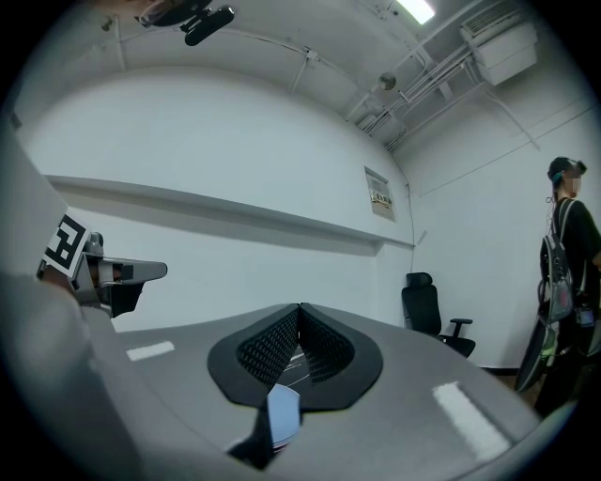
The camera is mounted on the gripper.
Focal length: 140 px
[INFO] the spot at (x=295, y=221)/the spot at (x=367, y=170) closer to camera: the spot at (x=295, y=221)
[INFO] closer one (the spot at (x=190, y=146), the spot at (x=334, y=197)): the spot at (x=190, y=146)
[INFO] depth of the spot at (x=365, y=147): 1.44 meters
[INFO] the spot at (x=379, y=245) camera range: 1.22 meters
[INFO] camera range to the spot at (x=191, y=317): 0.54 meters
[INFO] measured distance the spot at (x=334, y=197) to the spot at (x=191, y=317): 1.12 meters
